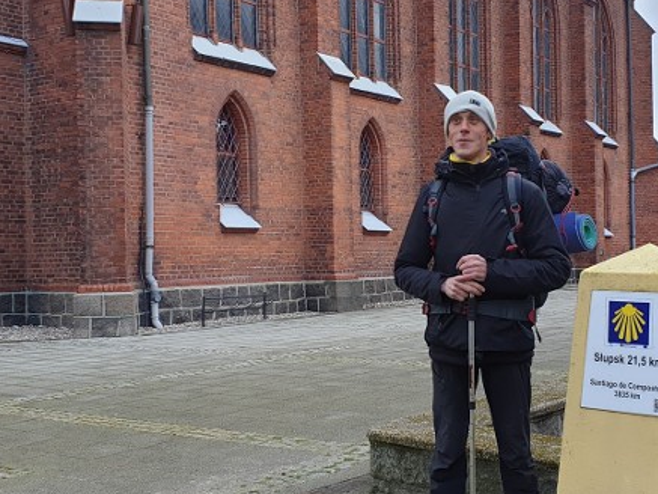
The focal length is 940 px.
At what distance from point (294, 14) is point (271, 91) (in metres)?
2.09

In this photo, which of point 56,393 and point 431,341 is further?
point 56,393

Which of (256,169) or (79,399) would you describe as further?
(256,169)

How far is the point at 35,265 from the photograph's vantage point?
17.3 metres

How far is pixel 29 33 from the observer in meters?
17.6

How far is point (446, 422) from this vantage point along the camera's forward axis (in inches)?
153

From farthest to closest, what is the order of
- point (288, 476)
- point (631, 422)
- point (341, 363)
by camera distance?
point (341, 363)
point (288, 476)
point (631, 422)

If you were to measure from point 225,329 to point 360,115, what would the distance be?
7722mm

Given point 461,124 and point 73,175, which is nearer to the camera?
point 461,124

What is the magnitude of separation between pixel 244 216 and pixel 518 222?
1576 centimetres

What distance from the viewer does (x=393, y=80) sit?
24191 mm

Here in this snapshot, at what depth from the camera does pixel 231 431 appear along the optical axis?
734 cm

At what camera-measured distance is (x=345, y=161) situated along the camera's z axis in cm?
2097

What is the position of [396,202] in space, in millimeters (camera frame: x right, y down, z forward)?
(1721, -1118, 23659)

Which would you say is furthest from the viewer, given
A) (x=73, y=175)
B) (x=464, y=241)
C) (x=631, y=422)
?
(x=73, y=175)

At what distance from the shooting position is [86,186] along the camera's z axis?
16.4m

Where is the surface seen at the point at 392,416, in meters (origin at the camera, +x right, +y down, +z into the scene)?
(0.53, 1.40, 7.74)

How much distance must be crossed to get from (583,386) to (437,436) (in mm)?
790

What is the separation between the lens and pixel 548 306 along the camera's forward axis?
2073 centimetres

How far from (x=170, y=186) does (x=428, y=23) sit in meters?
10.5

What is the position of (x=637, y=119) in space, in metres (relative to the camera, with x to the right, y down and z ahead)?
(12.70, -5.23, 38.00)

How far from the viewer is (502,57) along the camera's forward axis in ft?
95.0

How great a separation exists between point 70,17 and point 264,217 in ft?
18.1
